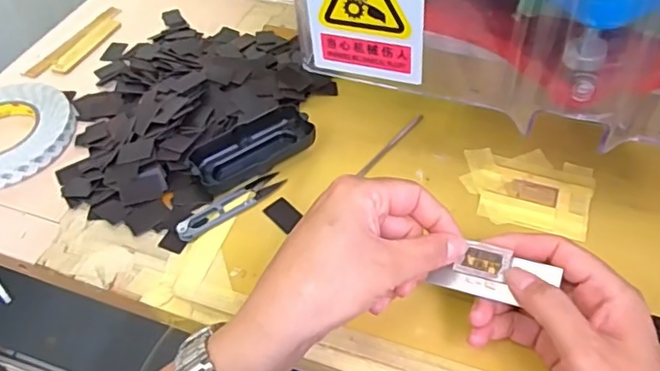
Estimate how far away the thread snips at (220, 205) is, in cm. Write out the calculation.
Opposite edges: (180, 240), (286, 179)
Actual size ~ 10.6 cm
Apparent size = sqrt((286 - 180)**2 + (240 - 179)**2) = 122 px
Focal length ~ 560 px
Depth = focal length * actual size / apparent size = 560 * 10.6 / 122 = 48.7 cm
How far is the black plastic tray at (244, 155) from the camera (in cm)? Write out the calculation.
Opposite edges: (197, 175), (308, 120)
Actual size ~ 11.3 cm
Apparent size = sqrt((308 - 197)**2 + (175 - 120)**2) = 124 px
Depth = focal length * actual size / apparent size = 560 * 11.3 / 124 = 51.0 cm
